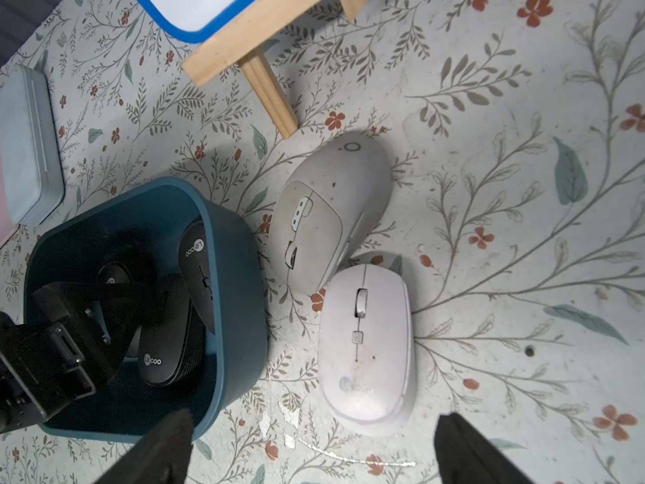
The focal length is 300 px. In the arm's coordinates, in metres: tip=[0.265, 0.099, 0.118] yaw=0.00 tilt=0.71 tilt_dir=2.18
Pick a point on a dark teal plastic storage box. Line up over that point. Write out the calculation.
Dark teal plastic storage box: pixel (151, 214)
Going straight down, the gripper lands at: (381, 369)
Offset right in the image ≈ -0.185 m
Offset up in the image ≈ 0.099 m
Image right, in the arm's axes = (cos(yaw), sin(yaw)) = (cos(0.00), sin(0.00)) = (1.000, 0.000)
Image up, in the arm's axes = (-sin(yaw), cos(yaw)) = (0.000, 1.000)
Move = offset right × image right + offset up × image up = -0.185 × (1.000, 0.000) + 0.099 × (0.000, 1.000) = (-0.185, 0.099) m
Target = tip + move = (0.265, 0.099) + (-0.185, 0.099) = (0.080, 0.198) m
Distance to move = √((-0.185)² + 0.099²) = 0.210 m
Already lined up (within 0.02 m)? 0.210 ≥ 0.02, so no
